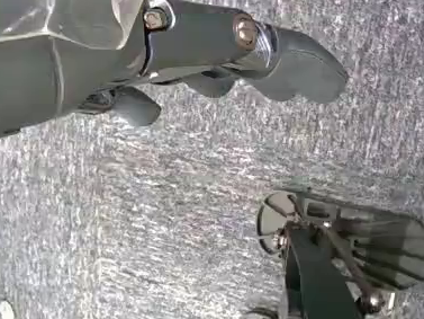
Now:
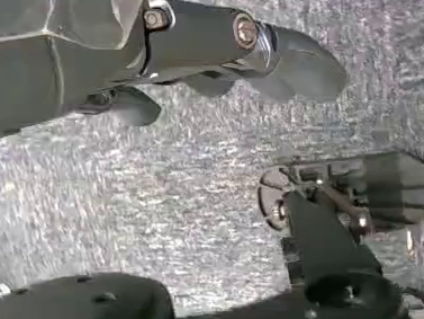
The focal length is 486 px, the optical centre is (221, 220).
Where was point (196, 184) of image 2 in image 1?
[198, 180]
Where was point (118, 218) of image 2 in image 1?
[108, 186]
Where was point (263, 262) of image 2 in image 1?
[243, 275]
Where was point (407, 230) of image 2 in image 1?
[393, 292]
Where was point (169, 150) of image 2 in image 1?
[180, 138]
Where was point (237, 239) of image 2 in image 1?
[224, 246]
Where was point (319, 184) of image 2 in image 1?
[326, 227]
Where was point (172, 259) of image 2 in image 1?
[151, 244]
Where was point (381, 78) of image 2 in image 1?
[418, 141]
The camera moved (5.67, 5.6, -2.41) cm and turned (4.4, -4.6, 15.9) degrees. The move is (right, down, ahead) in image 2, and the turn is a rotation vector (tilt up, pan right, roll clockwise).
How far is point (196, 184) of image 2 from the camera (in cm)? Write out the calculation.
In image 1: (198, 180)
Lens distortion: small
Corrected for the turn = (198, 180) rotated by (-4.4, 4.6, -15.9) degrees = (232, 219)
Disparity in x = 232 - 196 = 36 px
Pixels from centre = 232 - 221 = 11 px
Depth = (focal length * move right - pixels from centre * move ahead) / disparity = (486 * 5.67 - 11 * (-2.41)) / 36 = (2755.62 - (-26.51)) / 36 = 2782.13 / 36 = 77.3 cm
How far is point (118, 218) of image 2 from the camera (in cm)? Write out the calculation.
In image 1: (108, 186)
Lens distortion: small
Corrected for the turn = (108, 186) rotated by (-4.4, 4.6, -15.9) degrees = (148, 250)
Disparity in y = 250 - 218 = 32 px
Pixels from centre = 250 - 220 = 30 px
Depth = (focal length * move down - pixels from centre * move ahead) / disparity = (486 * 5.6 - 30 * (-2.41)) / 32 = (2721.6 - (-72.3)) / 32 = 2793.9 / 32 = 87.3 cm
